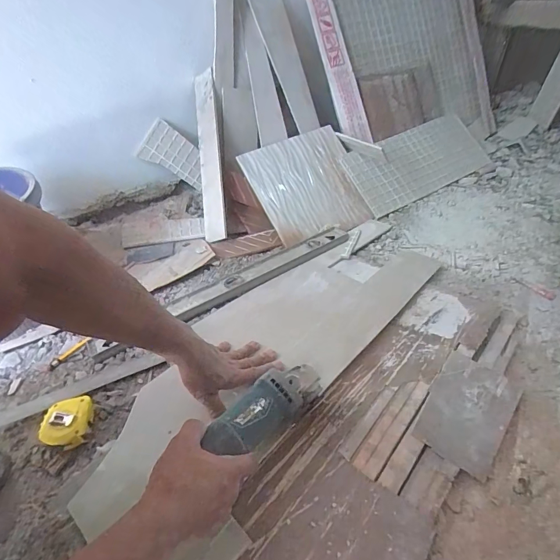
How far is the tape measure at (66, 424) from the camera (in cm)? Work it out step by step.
Edges: (41, 421), (92, 421)
Real size ≈ 7.8 cm
Size in pixels = 92 - 41 = 51 px
Focal length ≈ 370 px
Distance from the camera = focal length * real size / size in pixels = 370 * 7.8 / 51 = 56.6 cm
